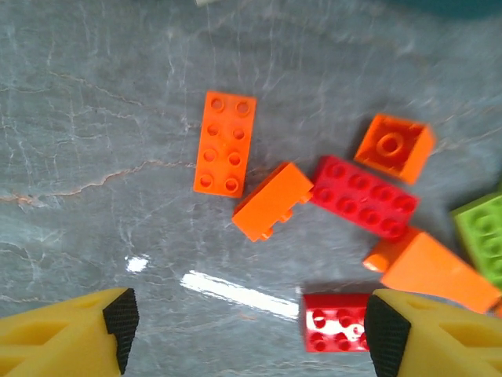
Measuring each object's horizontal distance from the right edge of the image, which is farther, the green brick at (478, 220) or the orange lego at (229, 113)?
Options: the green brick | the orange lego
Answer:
the orange lego
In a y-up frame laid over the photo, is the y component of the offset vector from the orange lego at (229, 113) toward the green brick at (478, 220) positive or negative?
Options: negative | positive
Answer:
negative
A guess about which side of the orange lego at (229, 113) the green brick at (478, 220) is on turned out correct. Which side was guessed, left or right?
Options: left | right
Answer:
right
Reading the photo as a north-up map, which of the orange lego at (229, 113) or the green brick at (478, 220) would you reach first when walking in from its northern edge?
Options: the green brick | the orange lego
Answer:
the orange lego
